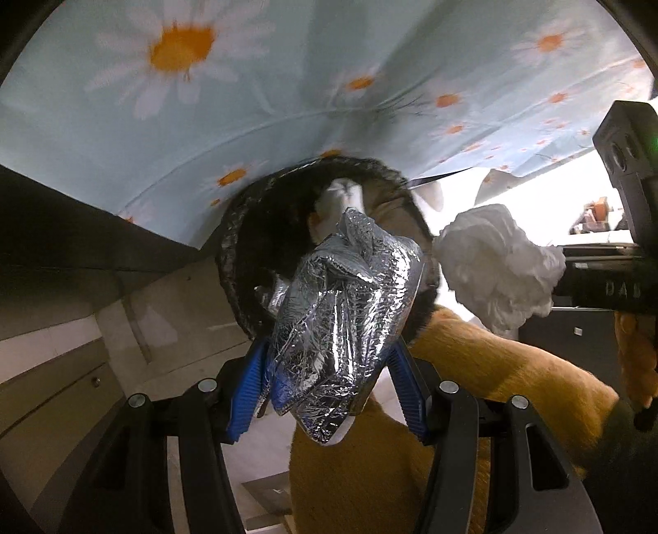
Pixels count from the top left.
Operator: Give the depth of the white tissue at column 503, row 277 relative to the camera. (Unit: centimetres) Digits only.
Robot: 10.1
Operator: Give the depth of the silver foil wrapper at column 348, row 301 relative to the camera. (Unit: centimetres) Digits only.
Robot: 9.5
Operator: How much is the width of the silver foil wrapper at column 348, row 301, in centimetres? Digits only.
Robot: 4.7
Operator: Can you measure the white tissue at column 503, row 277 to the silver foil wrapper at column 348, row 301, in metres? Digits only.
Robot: 0.077
